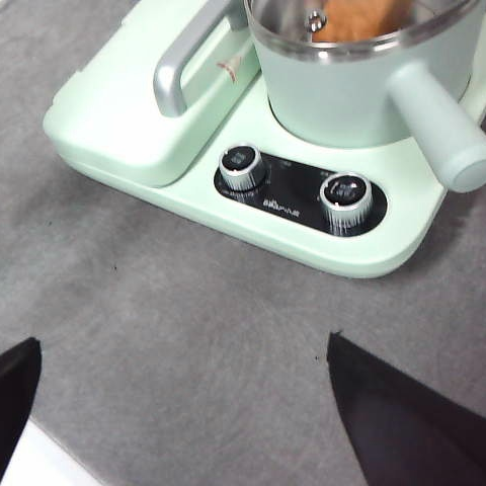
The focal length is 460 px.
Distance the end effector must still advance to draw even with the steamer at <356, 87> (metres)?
0.210 m
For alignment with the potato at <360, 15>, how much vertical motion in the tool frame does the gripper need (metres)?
up 0.102 m
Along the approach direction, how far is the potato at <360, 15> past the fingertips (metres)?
0.233 m
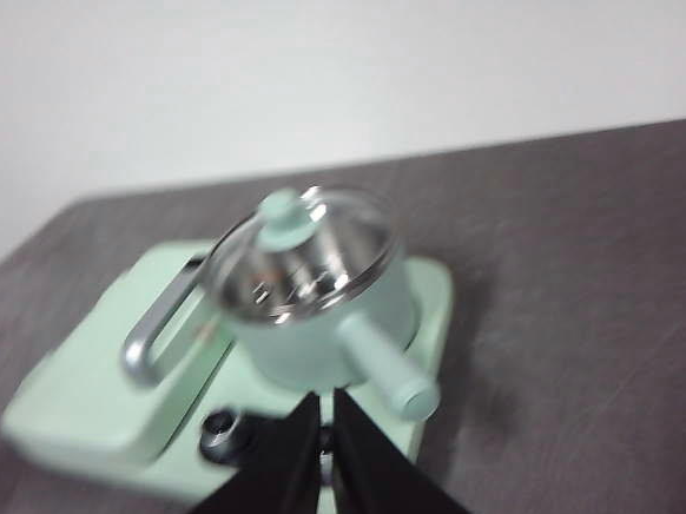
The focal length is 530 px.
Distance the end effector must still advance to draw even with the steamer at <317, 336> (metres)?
0.223 m
